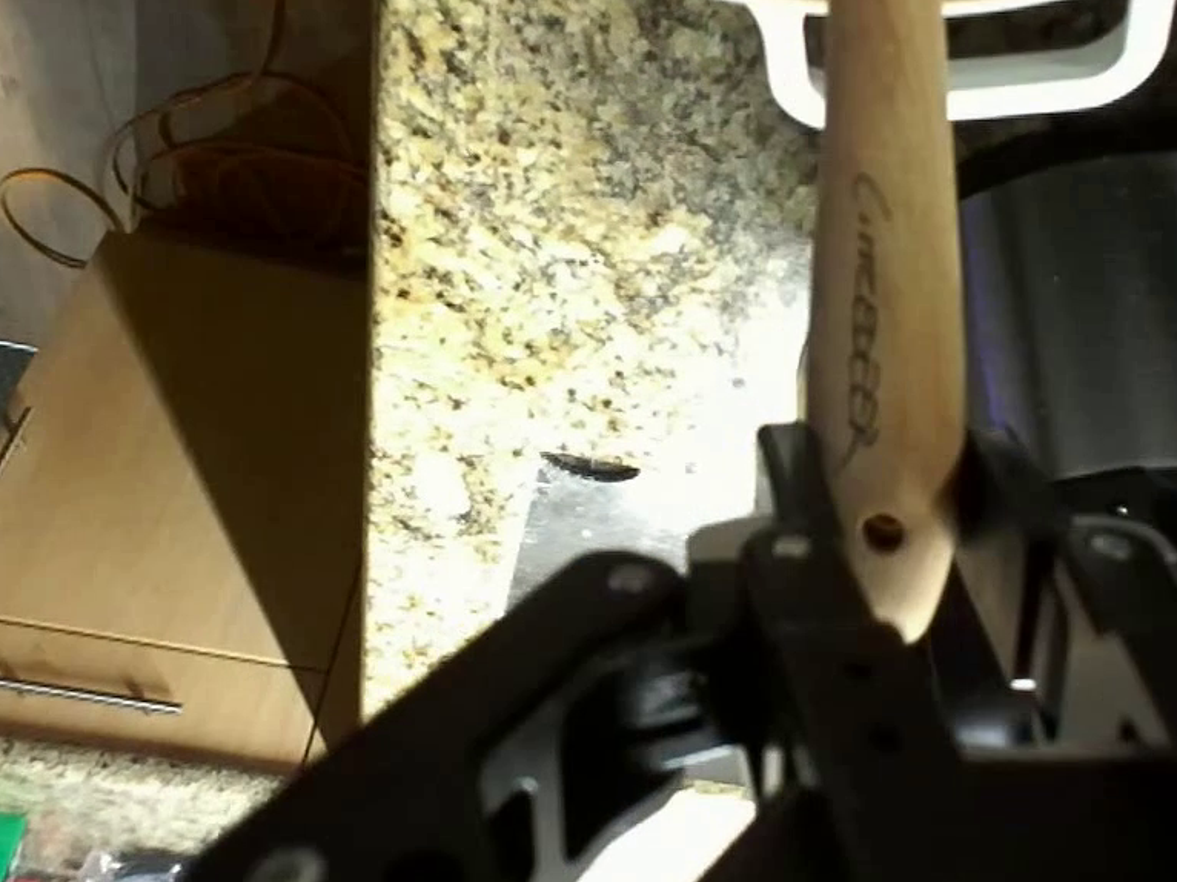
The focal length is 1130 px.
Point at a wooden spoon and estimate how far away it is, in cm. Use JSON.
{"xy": [885, 209], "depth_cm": 16.5}
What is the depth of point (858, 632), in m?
0.104
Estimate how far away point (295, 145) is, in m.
1.599
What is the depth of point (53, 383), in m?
1.461
